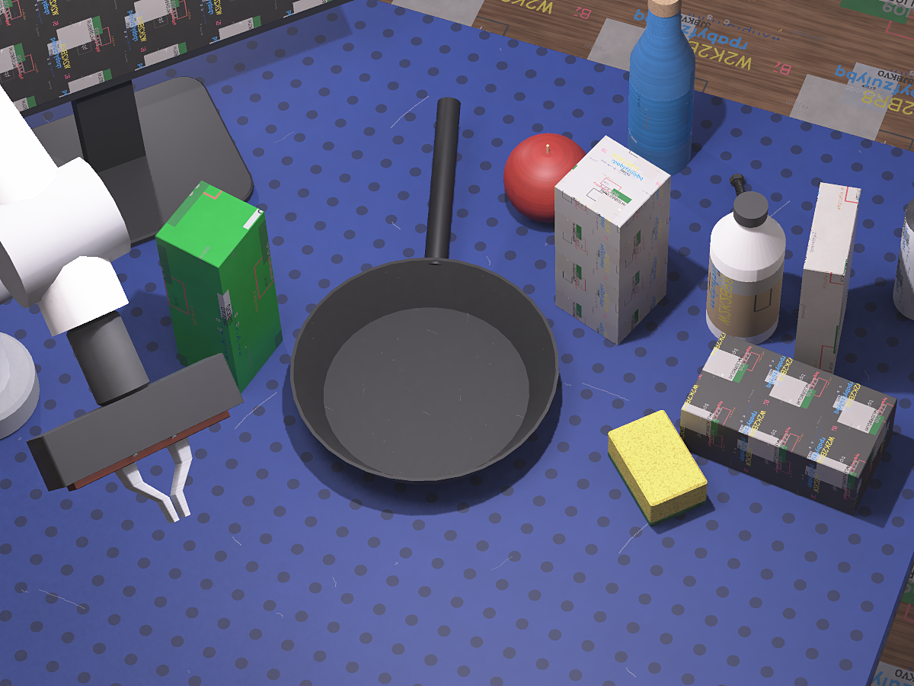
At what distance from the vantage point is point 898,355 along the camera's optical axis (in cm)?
268.7

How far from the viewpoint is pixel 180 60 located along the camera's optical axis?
273.3 centimetres

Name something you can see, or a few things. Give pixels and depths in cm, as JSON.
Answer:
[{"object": "bottle", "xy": [746, 271], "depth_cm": 260.2}]

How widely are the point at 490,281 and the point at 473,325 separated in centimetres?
4.5

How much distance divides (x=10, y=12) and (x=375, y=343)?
17.46 inches

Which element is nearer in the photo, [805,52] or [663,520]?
[663,520]

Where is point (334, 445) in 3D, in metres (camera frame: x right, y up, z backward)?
(-0.108, -0.090, -2.620)

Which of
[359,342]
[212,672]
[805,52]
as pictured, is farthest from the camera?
[805,52]

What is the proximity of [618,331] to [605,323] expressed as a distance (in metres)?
0.014

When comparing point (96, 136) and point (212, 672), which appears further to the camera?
point (96, 136)

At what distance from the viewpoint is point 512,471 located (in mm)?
2631

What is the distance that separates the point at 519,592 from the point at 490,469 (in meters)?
0.128

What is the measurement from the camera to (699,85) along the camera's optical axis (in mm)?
3688

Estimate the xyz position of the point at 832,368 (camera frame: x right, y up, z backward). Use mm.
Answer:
(333, -23, -2638)

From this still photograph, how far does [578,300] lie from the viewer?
8.840 feet

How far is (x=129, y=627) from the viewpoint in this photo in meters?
2.555

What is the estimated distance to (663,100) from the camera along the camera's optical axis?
2.715 metres

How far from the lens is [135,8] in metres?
2.653
